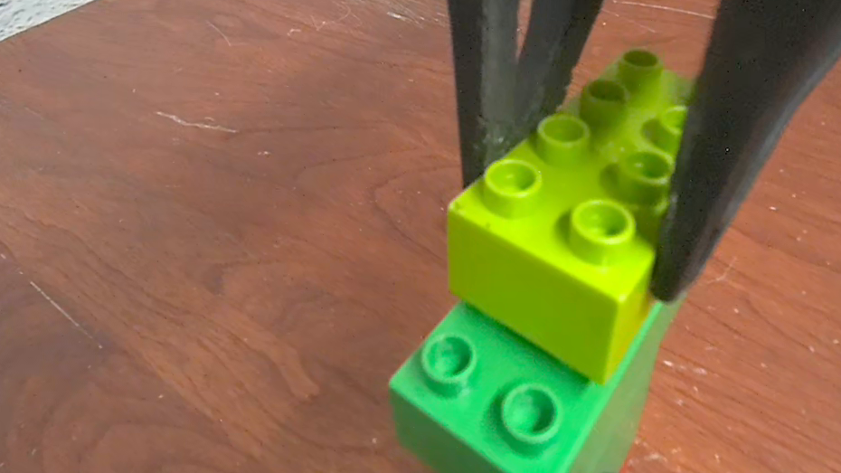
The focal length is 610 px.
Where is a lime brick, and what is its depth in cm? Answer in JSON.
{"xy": [554, 224], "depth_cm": 9.3}
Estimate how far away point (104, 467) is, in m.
0.19
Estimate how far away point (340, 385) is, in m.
0.21
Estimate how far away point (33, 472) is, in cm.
19.2
